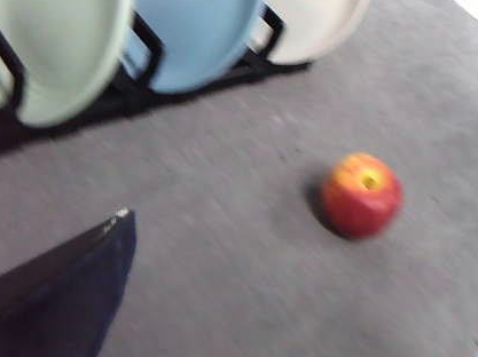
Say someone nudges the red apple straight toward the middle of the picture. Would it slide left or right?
left

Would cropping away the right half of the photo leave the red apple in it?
no

